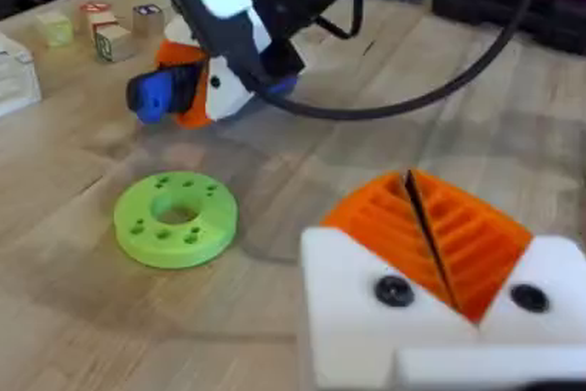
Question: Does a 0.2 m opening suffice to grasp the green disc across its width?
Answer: yes

